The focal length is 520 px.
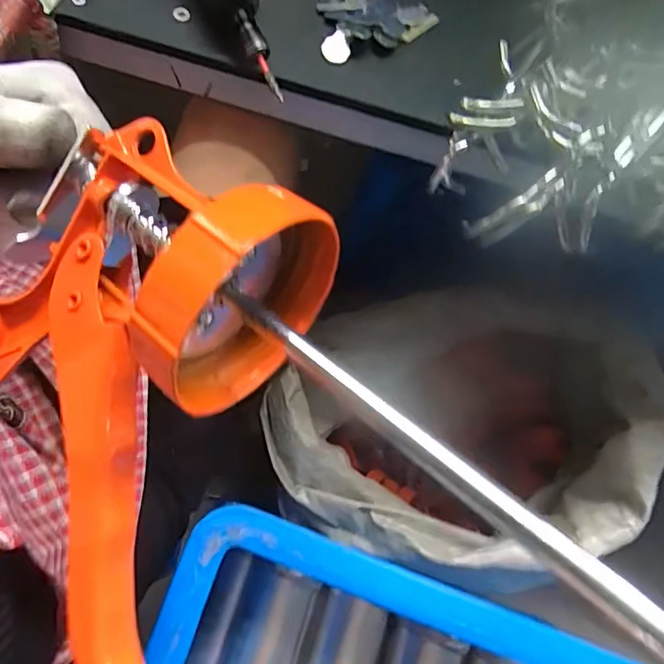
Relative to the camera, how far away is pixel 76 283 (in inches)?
6.05

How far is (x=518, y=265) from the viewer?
60.3 centimetres

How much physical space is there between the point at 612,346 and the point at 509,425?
215 mm

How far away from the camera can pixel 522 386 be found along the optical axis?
0.745 meters

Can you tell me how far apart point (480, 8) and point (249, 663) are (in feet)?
1.839

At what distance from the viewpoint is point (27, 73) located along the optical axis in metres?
0.174

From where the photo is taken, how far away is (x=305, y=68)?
0.378m

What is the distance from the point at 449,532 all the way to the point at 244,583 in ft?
0.700

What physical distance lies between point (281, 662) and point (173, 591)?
15.6 cm

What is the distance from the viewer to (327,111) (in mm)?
393

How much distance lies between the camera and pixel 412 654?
17.45 inches

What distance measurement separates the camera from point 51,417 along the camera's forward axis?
0.304 meters

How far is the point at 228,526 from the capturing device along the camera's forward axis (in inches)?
14.03

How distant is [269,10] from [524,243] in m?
0.364

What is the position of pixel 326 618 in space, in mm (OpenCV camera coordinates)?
(-11, 228, 453)

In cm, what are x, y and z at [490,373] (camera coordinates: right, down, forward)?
(20.9, 4.9, 77.0)

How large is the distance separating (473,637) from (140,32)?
1.597 feet

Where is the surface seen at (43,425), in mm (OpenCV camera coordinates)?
(-175, 54, 296)
